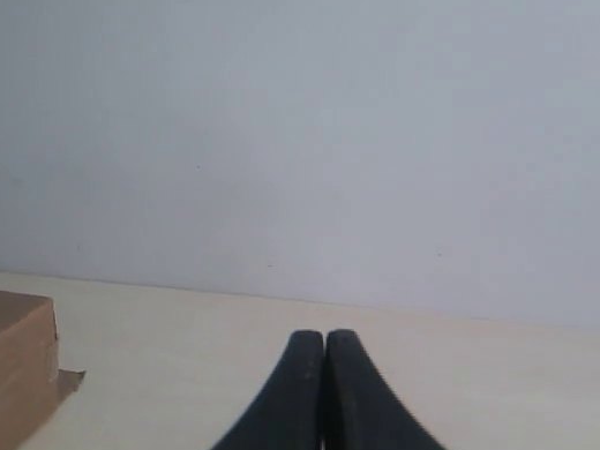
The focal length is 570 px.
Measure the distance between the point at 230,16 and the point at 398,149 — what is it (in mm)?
239

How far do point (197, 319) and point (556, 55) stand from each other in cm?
49.5

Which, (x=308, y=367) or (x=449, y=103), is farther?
(x=449, y=103)

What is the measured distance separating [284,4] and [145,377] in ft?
1.351

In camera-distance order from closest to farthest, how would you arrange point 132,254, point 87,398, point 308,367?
point 308,367
point 87,398
point 132,254

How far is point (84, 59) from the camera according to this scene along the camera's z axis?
2.198ft

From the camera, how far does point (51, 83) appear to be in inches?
26.99

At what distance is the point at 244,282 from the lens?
742 millimetres

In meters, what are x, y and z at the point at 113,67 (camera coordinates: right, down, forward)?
(-0.215, -0.183, 0.668)

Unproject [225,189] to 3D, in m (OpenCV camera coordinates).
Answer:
(-0.091, -0.043, 0.701)

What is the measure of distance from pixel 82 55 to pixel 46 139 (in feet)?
0.378

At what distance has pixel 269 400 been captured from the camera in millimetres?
87

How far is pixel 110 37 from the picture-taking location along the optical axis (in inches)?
25.85

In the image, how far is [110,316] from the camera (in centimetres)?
67.4

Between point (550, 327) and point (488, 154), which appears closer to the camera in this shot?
point (488, 154)

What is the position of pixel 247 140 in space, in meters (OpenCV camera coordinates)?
(-0.062, -0.101, 0.675)

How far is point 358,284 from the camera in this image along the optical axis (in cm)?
72.0

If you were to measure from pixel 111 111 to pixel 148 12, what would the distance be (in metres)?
0.125

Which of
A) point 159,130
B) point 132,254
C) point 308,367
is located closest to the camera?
point 308,367

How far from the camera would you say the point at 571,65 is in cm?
59.4

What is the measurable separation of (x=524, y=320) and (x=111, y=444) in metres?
0.495

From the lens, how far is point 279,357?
608 mm

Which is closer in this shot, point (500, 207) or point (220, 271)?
point (500, 207)
